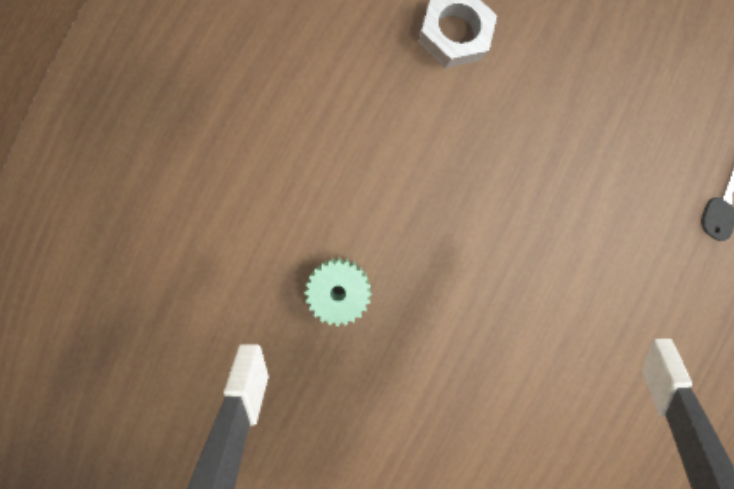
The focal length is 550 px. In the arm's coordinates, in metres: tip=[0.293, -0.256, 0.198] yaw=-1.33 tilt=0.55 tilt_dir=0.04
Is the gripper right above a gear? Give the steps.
Gear: at (345, 278)
Where the gripper would land: (407, 295)
Gap right in the image ~ -0.029 m
Gap up in the image ~ 0.010 m
Image right, in the arm's axes = (cos(yaw), sin(yaw)) = (cos(-1.33), sin(-1.33)) = (0.238, -0.971)
Image up, in the arm's axes = (-sin(yaw), cos(yaw)) = (0.971, 0.238)
Move = gap right * image right + gap up * image up = -0.029 * (0.238, -0.971) + 0.010 * (0.971, 0.238) = (0.003, 0.031) m
New position = tip + move = (0.293, -0.256) + (0.003, 0.031) = (0.296, -0.225) m
Distance to move = sqrt(0.003**2 + 0.031**2) = 0.031 m
Lined up (within 0.02 m)? 0.031 >= 0.02, so no
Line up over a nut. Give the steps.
Nut: at (463, 11)
Where the gripper would land: (407, 295)
Gap right in the image ~ 0.027 m
Gap up in the image ~ 0.136 m
Image right, in the arm's axes = (cos(yaw), sin(yaw)) = (cos(-1.33), sin(-1.33)) = (0.238, -0.971)
Image up, in the arm's axes = (-sin(yaw), cos(yaw)) = (0.971, 0.238)
Move = gap right * image right + gap up * image up = 0.027 * (0.238, -0.971) + 0.136 * (0.971, 0.238) = (0.138, 0.006) m
New position = tip + move = (0.293, -0.256) + (0.138, 0.006) = (0.431, -0.250) m
Distance to move = sqrt(0.138**2 + 0.006**2) = 0.138 m
Lined up before the move (within 0.02 m)? 0.138 >= 0.02, so no
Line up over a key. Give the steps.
Key: at (722, 206)
Where the gripper would land: (407, 295)
Gap right in the image ~ 0.177 m
Gap up in the image ~ 0.044 m
Image right, in the arm's axes = (cos(yaw), sin(yaw)) = (cos(-1.33), sin(-1.33)) = (0.238, -0.971)
Image up, in the arm's axes = (-sin(yaw), cos(yaw)) = (0.971, 0.238)
Move = gap right * image right + gap up * image up = 0.177 * (0.238, -0.971) + 0.044 * (0.971, 0.238) = (0.085, -0.161) m
New position = tip + move = (0.293, -0.256) + (0.085, -0.161) = (0.378, -0.417) m
Distance to move = sqrt(0.085**2 + (-0.161)**2) = 0.182 m
Lined up before the move (within 0.02 m)? 0.182 >= 0.02, so no
